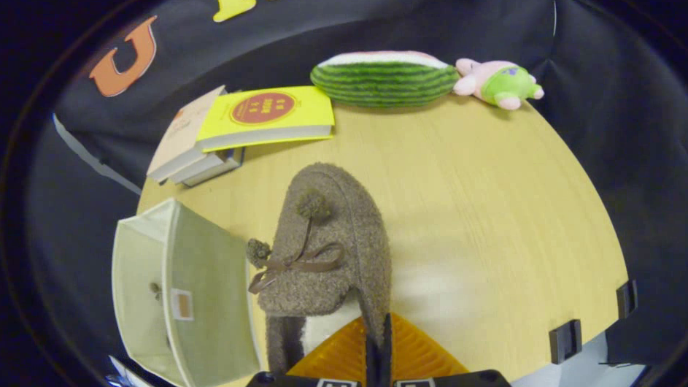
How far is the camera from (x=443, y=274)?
0.281m

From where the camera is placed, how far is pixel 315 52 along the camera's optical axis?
1.968 feet

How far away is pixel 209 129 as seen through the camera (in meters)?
0.412

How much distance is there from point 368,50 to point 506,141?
0.518 m

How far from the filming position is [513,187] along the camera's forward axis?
0.328 m

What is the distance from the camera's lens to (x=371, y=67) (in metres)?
0.394

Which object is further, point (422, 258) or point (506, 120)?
point (506, 120)

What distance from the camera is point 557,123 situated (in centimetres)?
65.7

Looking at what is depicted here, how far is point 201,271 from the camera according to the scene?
0.253m

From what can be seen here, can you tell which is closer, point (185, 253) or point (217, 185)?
point (185, 253)

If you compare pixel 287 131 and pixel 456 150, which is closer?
pixel 456 150

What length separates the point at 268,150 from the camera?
0.500 m

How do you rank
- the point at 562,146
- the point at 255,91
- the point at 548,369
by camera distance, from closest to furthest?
the point at 548,369 → the point at 562,146 → the point at 255,91

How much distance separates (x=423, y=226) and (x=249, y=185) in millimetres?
338

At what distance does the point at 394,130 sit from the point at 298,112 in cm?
20.0

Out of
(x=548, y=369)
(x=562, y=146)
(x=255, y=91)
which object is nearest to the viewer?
(x=548, y=369)

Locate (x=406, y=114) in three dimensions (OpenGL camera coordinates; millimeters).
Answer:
(124, 198, -474)

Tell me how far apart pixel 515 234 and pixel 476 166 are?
152mm

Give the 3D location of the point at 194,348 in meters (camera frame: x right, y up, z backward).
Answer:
(-0.185, -0.188, -0.176)

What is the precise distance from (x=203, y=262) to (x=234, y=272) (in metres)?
0.071

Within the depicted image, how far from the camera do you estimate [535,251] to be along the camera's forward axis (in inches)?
10.26

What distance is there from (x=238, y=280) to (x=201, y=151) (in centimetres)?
29.1

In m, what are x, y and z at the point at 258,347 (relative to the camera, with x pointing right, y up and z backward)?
(-0.145, -0.261, -0.278)
